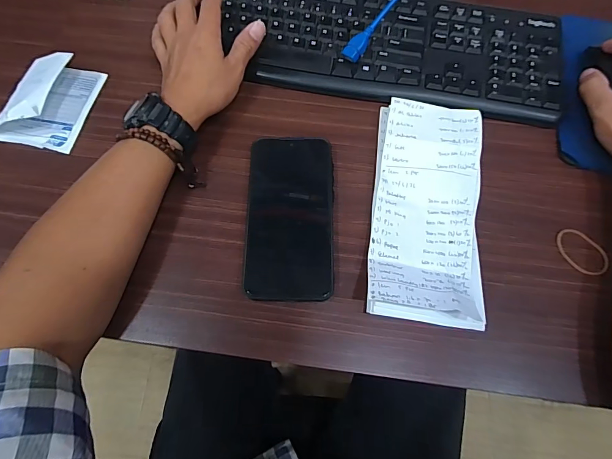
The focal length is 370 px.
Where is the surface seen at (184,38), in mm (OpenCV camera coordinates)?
(-121, -190, 357)

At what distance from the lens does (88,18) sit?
421 mm

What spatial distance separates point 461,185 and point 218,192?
0.237 m

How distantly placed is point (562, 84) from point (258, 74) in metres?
0.321

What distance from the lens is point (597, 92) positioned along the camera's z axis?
36.6 centimetres

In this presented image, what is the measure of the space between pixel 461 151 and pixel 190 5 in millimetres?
318

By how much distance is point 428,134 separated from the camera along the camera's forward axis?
1.202ft

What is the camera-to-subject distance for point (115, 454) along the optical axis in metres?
0.960

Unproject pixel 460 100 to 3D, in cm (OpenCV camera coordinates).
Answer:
(16.0, -13.6, 38.9)

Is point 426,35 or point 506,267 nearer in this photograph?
point 506,267

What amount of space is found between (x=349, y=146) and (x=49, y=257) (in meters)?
0.283

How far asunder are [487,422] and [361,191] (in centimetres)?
95.5

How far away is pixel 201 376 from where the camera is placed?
506 mm

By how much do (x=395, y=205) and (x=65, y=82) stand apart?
0.388 metres

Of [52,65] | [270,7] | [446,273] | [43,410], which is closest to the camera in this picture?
[43,410]

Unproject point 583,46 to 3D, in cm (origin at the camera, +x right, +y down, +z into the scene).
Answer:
(31.8, -21.1, 43.3)

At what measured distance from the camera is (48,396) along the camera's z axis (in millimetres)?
238

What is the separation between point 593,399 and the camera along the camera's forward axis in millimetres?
319

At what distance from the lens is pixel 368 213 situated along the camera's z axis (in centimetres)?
36.3

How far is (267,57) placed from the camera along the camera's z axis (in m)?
0.405

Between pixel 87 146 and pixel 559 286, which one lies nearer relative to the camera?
pixel 559 286

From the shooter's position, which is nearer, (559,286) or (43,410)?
(43,410)

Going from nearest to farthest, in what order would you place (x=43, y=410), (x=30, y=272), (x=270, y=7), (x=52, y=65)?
(x=43, y=410)
(x=30, y=272)
(x=52, y=65)
(x=270, y=7)
